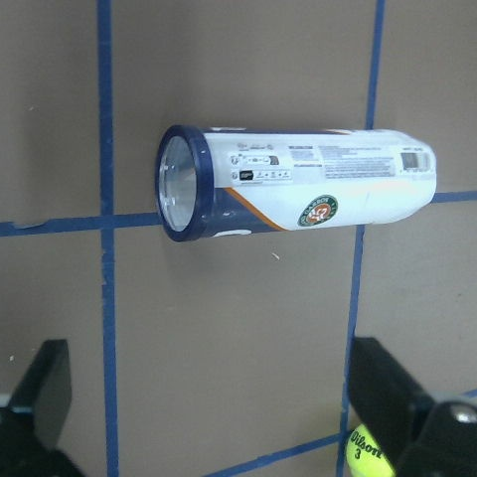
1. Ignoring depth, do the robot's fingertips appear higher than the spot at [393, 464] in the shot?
Yes.
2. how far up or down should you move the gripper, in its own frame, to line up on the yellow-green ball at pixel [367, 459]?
Shift 22.2 cm down.
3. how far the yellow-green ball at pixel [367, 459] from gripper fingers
That's about 36.3 cm.
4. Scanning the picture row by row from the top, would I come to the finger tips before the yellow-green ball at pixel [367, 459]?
Yes.
